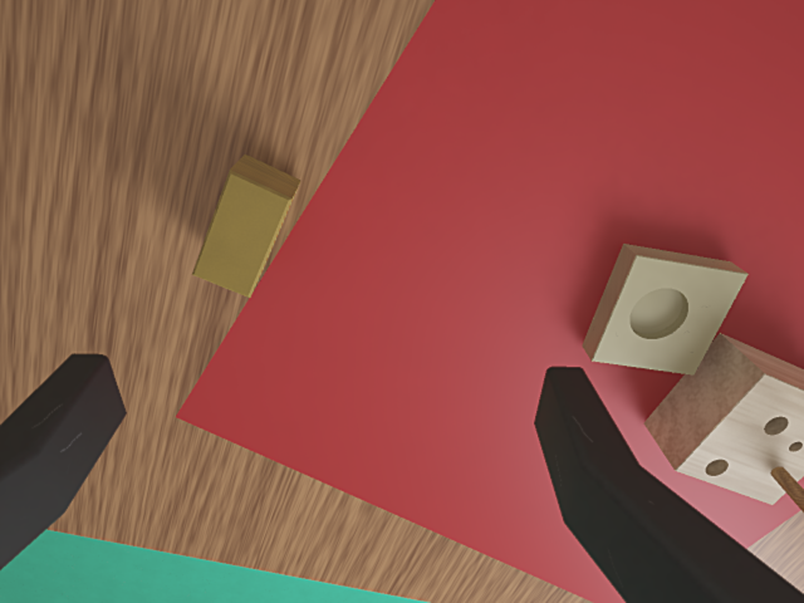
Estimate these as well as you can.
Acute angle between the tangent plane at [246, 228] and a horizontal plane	0 degrees
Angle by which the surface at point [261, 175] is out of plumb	0 degrees
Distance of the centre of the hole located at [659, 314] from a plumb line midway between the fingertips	7 in
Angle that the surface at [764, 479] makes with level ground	1 degree
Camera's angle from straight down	28 degrees
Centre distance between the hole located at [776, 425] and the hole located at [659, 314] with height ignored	4 in
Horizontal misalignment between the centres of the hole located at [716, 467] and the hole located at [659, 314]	4 in
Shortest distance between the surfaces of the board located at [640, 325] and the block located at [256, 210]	7 in
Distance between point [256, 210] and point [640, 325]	9 in
